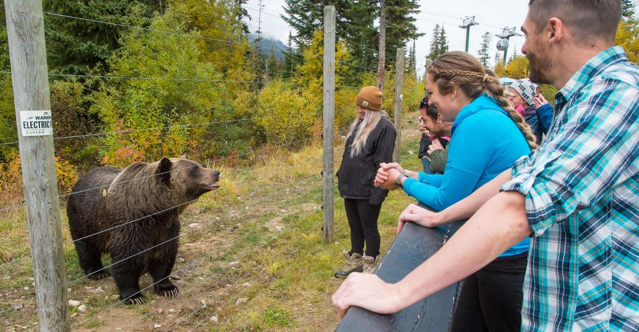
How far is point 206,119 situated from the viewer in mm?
15258

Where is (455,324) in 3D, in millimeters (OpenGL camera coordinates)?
(798, -932, -2271)

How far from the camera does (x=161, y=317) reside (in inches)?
168

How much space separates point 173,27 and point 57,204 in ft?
48.8

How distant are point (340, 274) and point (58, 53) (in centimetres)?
1501

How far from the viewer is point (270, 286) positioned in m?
4.71

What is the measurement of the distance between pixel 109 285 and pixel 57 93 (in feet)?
33.5

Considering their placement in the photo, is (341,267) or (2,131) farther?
(2,131)

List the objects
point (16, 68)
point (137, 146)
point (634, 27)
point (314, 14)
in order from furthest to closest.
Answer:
point (314, 14)
point (634, 27)
point (137, 146)
point (16, 68)

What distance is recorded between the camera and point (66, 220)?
23.4 feet

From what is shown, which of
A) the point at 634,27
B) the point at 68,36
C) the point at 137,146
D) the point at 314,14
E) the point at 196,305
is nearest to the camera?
the point at 196,305

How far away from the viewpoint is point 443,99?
7.25ft

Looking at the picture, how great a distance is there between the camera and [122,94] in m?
14.6

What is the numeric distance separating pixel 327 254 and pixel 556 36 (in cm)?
479

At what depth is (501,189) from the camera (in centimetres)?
90

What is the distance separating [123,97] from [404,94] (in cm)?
1912

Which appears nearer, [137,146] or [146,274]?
[146,274]

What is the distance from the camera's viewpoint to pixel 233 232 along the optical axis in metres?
6.74

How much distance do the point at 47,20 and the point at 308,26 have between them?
20.3 meters

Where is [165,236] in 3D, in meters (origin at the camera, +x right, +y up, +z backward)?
(-1.90, -0.88, -4.78)

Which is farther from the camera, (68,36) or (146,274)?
(68,36)

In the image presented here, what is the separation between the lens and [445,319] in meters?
1.13

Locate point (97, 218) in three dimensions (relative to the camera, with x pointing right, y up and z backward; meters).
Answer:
(-2.75, -0.65, -4.81)
